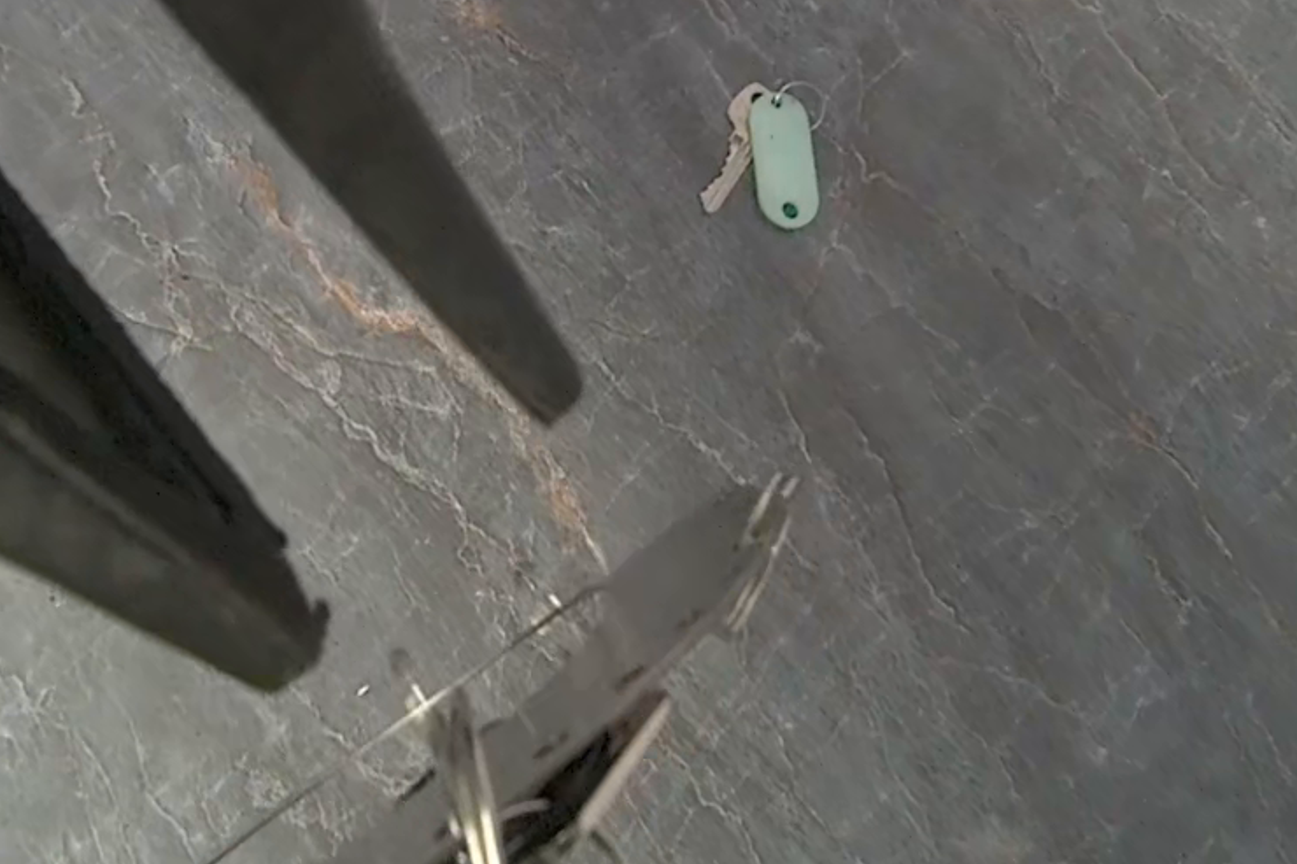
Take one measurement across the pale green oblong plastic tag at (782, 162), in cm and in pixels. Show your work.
Physical span ~ 4.8 cm
Edge pixels: (774, 91), (790, 229)
Span in pixels = sqrt((790 - 774)**2 + (229 - 91)**2) = 139 px
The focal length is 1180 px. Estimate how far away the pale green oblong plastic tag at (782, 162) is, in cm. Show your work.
Depth = focal length * physical span / span in pixels = 1180 * 4.8 / 139 = 40.7 cm
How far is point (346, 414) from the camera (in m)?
0.37
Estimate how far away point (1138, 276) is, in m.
0.43
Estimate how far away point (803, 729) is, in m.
0.36
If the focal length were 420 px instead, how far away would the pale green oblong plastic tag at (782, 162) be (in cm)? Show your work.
Depth = focal length * physical span / span in pixels = 420 * 4.8 / 139 = 14.5 cm
